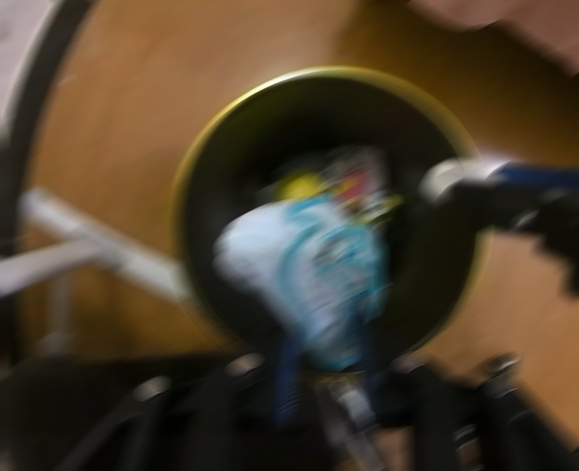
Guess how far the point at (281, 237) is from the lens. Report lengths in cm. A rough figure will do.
10 centimeters.
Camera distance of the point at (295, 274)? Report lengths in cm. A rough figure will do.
10 centimeters.
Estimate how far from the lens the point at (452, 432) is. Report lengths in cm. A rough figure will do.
5 centimeters.
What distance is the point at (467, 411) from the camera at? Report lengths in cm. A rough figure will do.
6 centimeters.
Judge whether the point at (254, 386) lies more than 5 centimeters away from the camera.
Yep.
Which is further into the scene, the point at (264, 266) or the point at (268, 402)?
The point at (264, 266).
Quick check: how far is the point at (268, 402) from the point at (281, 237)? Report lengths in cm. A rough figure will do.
5 centimeters.
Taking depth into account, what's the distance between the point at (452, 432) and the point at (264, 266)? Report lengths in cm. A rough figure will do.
8 centimeters.
